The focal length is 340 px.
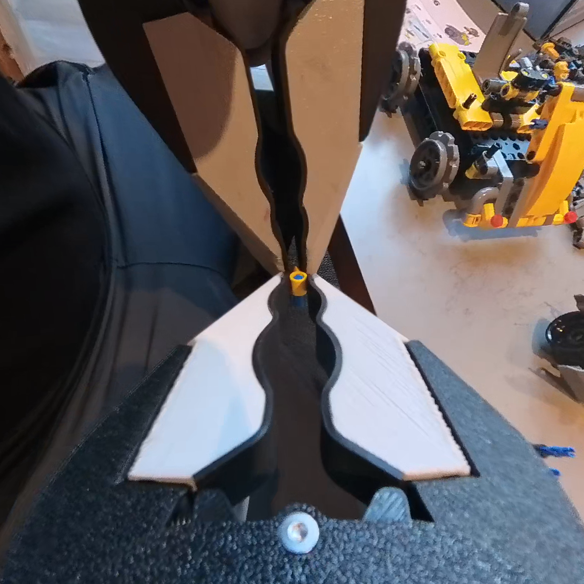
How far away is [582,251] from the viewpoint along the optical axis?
0.261m

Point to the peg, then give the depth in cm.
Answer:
(297, 281), 14.5 cm

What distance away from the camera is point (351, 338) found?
9.7cm

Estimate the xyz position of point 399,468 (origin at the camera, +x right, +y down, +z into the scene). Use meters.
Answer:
(0.020, 0.034, 0.062)

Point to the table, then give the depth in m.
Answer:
(446, 302), 0.214 m

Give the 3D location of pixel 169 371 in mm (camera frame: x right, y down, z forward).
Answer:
(-31, 21, 86)

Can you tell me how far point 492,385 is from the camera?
197 mm

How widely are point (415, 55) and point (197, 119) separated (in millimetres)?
203

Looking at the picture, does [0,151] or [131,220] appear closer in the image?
[0,151]

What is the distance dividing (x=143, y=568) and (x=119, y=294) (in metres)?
0.243

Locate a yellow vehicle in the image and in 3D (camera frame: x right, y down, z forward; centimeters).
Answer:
[512, 143], at (15.4, -10.2, 24.1)

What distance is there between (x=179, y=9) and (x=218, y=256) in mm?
223

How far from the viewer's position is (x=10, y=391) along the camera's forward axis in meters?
0.181

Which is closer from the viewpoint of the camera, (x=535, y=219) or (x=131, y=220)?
(x=535, y=219)

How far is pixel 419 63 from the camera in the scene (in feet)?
0.799

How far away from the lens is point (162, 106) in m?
0.110

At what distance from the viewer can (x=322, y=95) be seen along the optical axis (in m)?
0.115

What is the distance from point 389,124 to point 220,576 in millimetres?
290

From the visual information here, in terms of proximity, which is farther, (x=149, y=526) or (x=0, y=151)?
(x=0, y=151)

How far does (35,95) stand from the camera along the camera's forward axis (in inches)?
12.43
